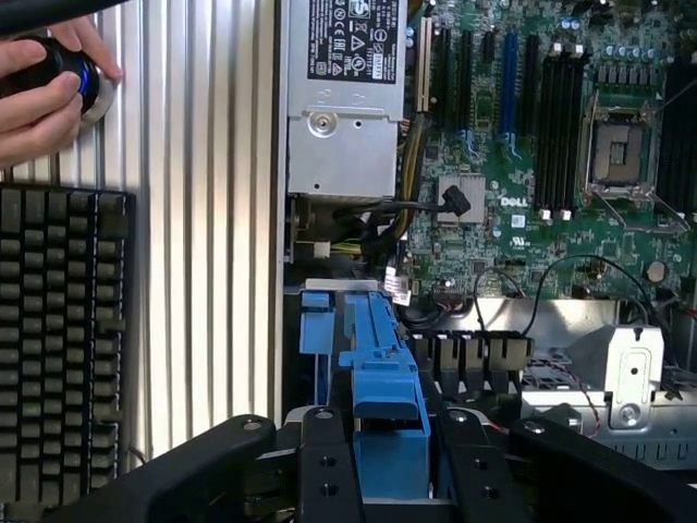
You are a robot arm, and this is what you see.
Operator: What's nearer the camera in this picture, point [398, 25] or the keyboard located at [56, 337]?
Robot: Point [398, 25]
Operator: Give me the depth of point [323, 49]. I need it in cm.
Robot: ~24.0 cm
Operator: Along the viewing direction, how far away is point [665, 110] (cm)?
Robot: ~41.1 cm
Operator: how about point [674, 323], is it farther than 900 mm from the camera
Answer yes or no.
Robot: No
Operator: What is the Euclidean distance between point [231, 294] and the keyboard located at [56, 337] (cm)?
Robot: ~15.5 cm
